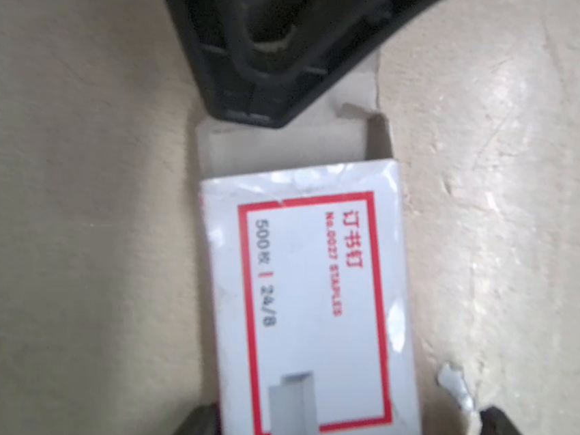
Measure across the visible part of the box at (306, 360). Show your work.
Actual size ≈ 3.7 cm
Edge pixels: (218, 368), (412, 352)
Size in the image = √((412 - 218)² + (368 - 352)²) = 195 px
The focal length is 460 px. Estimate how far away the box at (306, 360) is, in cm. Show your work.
Distance from the camera = focal length × actual size / size in the image = 460 × 3.7 / 195 = 8.7 cm
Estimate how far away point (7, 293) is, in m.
0.097
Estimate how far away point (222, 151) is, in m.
0.101
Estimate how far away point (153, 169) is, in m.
0.100
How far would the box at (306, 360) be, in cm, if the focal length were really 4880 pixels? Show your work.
Distance from the camera = focal length × actual size / size in the image = 4880 × 3.7 / 195 = 92.6 cm
